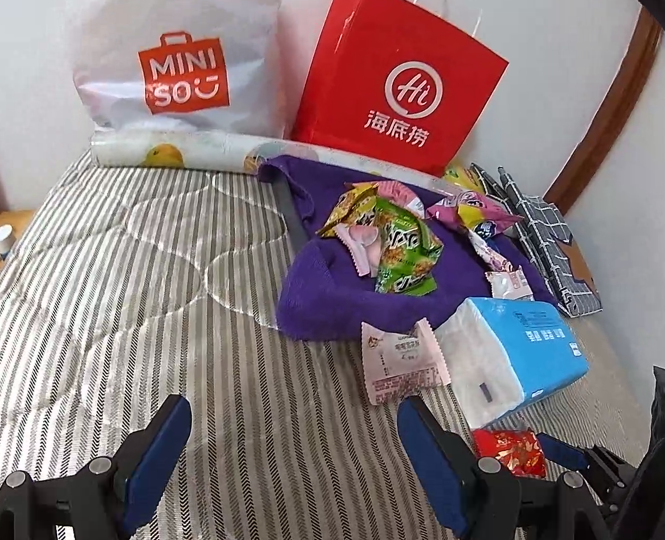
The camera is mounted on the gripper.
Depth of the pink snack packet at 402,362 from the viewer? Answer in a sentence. From the viewpoint of this photo, the pink snack packet at 402,362 is 20.6 centimeters away.
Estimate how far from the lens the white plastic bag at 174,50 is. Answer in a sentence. The depth of the white plastic bag at 174,50 is 24.2 centimeters.
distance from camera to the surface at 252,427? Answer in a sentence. The surface at 252,427 is at a depth of 15.4 centimeters.
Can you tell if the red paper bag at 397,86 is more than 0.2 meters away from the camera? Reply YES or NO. YES.
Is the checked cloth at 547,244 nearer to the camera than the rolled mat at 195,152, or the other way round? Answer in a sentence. Between the rolled mat at 195,152 and the checked cloth at 547,244, the one closer to the camera is the rolled mat.
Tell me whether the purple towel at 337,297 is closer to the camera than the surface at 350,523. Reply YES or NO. NO.
